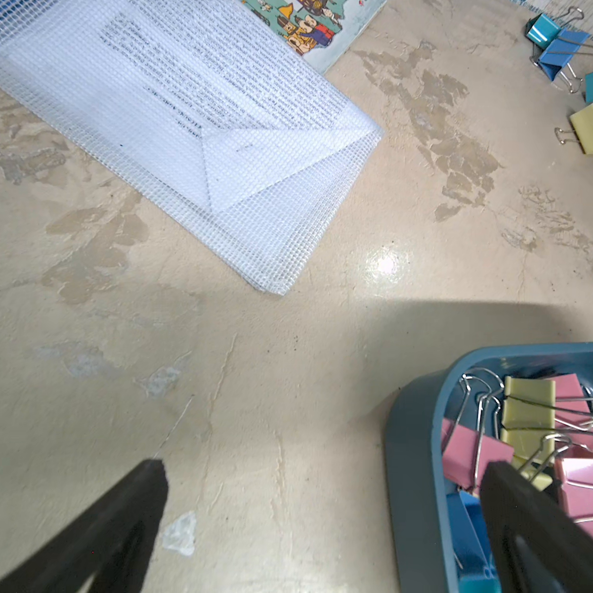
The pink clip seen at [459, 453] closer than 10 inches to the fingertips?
Yes
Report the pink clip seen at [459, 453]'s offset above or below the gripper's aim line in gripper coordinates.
Down by 3.1 inches
